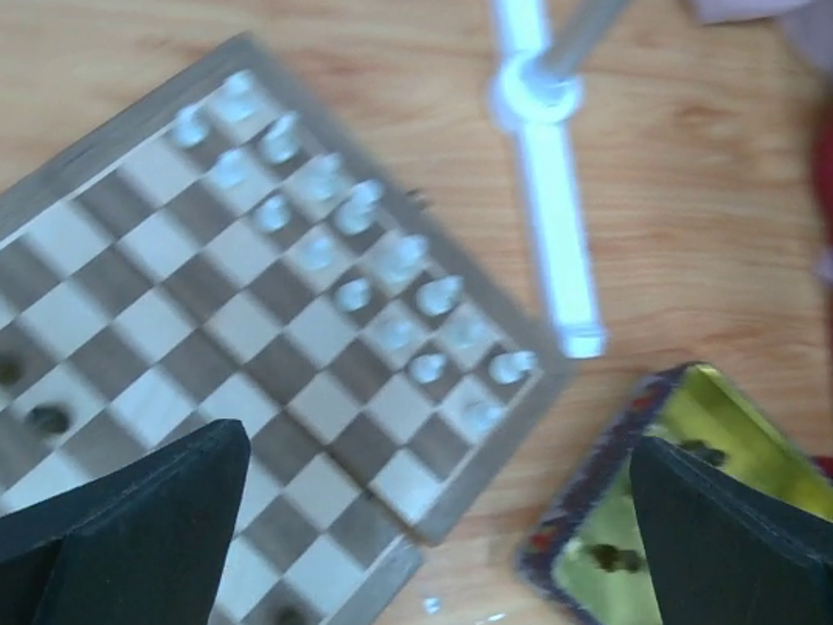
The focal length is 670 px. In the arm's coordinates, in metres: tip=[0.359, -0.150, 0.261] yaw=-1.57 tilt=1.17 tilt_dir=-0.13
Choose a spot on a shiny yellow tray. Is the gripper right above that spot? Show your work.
Shiny yellow tray: pixel (584, 566)
Where the gripper would land: (310, 499)
Offset right in the image ~ 0.175 m
Offset up in the image ~ -0.032 m
Image right, in the arm's axes = (cos(yaw), sin(yaw)) = (cos(-1.57), sin(-1.57)) = (0.001, -1.000)
Image up, in the arm's axes = (-sin(yaw), cos(yaw)) = (1.000, 0.001)
Move = offset right * image right + offset up * image up = 0.175 * (0.001, -1.000) + (-0.032) * (1.000, 0.001) = (-0.032, -0.175) m
New position = tip + move = (0.359, -0.150) + (-0.032, -0.175) = (0.327, -0.325) m
Distance to move = sqrt((-0.032)**2 + (-0.175)**2) = 0.178 m
Lined up (within 0.02 m)? 0.178 >= 0.02, so no
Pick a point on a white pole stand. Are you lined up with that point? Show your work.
White pole stand: pixel (539, 86)
Where the gripper would land: (310, 499)
Offset right in the image ~ 0.124 m
Offset up in the image ~ 0.270 m
Image right, in the arm's axes = (cos(yaw), sin(yaw)) = (cos(-1.57), sin(-1.57)) = (0.001, -1.000)
Image up, in the arm's axes = (-sin(yaw), cos(yaw)) = (1.000, 0.001)
Move = offset right * image right + offset up * image up = 0.124 * (0.001, -1.000) + 0.270 * (1.000, 0.001) = (0.270, -0.124) m
New position = tip + move = (0.359, -0.150) + (0.270, -0.124) = (0.629, -0.274) m
Distance to move = sqrt(0.270**2 + (-0.124)**2) = 0.297 m
Lined up (within 0.02 m)? 0.297 >= 0.02, so no
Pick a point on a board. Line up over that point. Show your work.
Board: pixel (132, 307)
Where the gripper would land: (310, 499)
Offset right in the image ~ -0.100 m
Offset up in the image ~ 0.092 m
Image right, in the arm's axes = (cos(yaw), sin(yaw)) = (cos(-1.57), sin(-1.57)) = (0.001, -1.000)
Image up, in the arm's axes = (-sin(yaw), cos(yaw)) = (1.000, 0.001)
Move = offset right * image right + offset up * image up = -0.100 * (0.001, -1.000) + 0.092 * (1.000, 0.001) = (0.092, 0.100) m
New position = tip + move = (0.359, -0.150) + (0.092, 0.100) = (0.451, -0.050) m
Distance to move = sqrt(0.092**2 + 0.100**2) = 0.136 m
Lined up before the move (within 0.02 m)? 0.136 >= 0.02, so no
